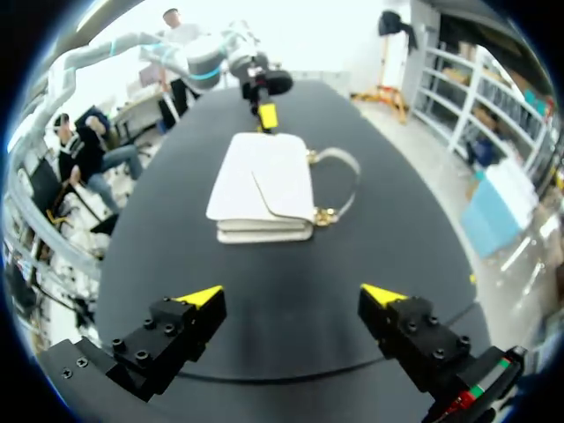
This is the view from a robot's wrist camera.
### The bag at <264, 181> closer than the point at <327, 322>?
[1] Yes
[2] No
2

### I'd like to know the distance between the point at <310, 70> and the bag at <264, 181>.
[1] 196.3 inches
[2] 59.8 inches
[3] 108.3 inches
3

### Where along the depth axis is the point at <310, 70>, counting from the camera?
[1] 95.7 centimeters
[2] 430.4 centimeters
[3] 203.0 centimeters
3

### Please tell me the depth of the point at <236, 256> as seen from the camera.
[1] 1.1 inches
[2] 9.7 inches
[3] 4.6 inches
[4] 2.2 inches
2

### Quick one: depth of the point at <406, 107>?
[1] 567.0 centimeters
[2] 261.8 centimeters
2

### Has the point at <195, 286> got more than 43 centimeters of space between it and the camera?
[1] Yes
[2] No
2

